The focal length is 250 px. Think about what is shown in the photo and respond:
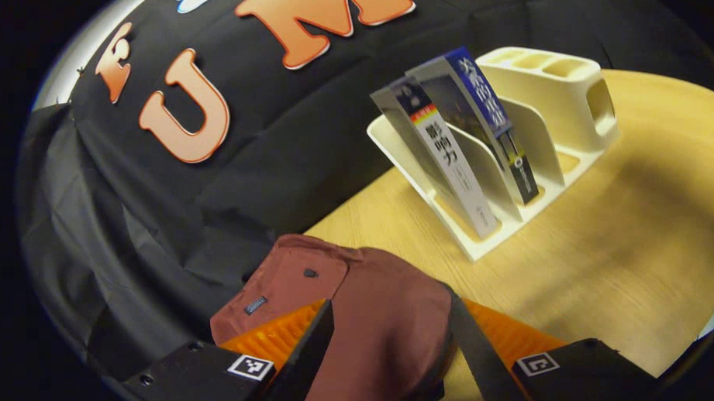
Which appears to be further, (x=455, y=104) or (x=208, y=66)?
(x=208, y=66)

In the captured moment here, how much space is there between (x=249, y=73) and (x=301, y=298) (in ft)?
1.836

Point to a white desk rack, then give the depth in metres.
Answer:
(572, 105), 0.243 metres

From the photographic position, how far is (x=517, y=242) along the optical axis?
0.879 ft

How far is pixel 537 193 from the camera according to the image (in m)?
0.285

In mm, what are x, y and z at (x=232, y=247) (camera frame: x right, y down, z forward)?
(-409, 170, 728)

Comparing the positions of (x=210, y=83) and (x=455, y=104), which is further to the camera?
(x=210, y=83)

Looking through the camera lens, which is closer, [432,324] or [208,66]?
[432,324]

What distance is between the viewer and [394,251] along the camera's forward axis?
0.423 m

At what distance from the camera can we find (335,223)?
0.683 meters

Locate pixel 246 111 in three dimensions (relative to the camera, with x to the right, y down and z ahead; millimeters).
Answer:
(-280, -248, 540)

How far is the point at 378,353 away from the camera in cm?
21.2

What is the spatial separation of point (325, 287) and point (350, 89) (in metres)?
0.500

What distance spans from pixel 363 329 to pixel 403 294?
67 millimetres

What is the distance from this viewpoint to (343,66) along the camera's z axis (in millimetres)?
514

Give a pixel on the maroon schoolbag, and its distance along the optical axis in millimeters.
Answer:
(386,353), 209 millimeters

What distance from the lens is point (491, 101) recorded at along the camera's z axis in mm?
235

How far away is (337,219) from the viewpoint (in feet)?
2.257

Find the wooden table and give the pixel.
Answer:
(634, 245)

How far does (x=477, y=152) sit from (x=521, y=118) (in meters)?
0.096
